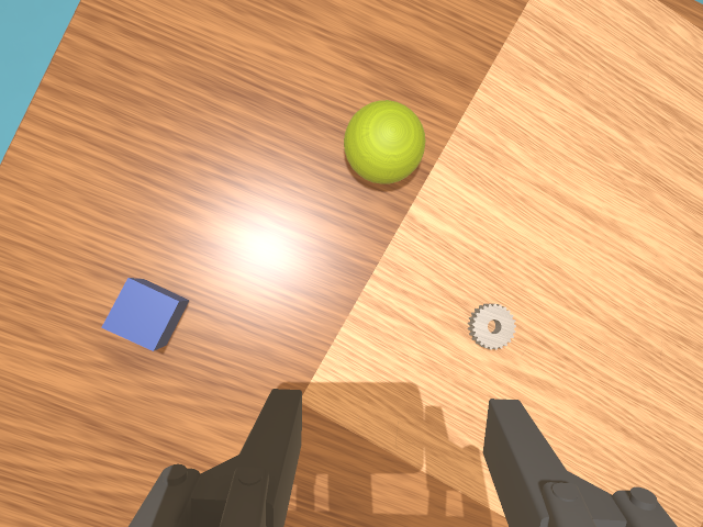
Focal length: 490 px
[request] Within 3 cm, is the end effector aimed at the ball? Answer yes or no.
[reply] no
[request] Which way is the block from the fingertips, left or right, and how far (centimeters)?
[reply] Something like 14.7 cm to the left.
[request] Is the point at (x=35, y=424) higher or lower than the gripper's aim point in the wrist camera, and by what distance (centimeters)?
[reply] A correction of 11.3 cm down.
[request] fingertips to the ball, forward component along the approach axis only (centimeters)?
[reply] Estimated 20.5 cm.
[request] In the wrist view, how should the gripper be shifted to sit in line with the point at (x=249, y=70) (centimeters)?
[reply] It needs 9.6 cm to the left and 12.0 cm up.
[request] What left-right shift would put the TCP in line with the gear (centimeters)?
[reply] 9.2 cm to the right or so.
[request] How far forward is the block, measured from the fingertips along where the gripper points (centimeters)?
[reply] 16.6 cm ahead.
